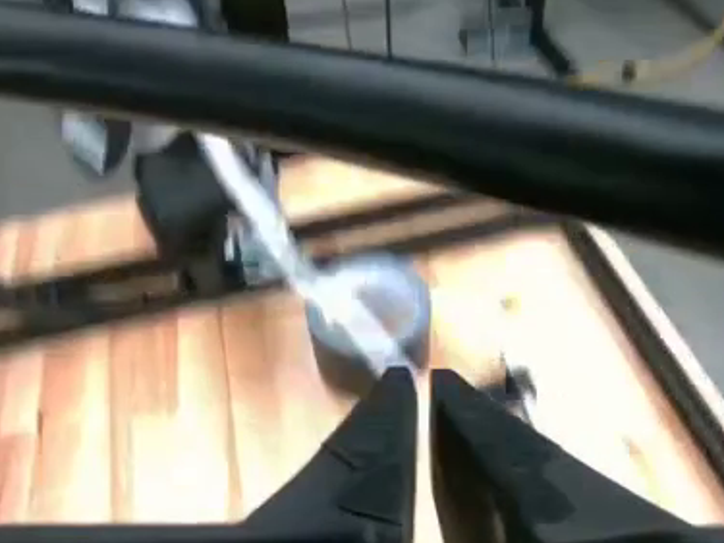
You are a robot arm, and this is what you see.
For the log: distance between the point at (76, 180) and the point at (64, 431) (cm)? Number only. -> 161.7
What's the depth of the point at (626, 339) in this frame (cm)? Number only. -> 56.5
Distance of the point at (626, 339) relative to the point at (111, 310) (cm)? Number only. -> 48.8
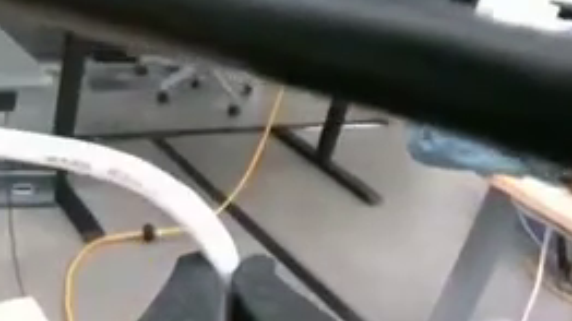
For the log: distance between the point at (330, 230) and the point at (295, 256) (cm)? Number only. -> 30.0
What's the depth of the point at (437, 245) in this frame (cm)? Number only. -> 304.7
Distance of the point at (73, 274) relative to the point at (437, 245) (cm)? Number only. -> 155.3
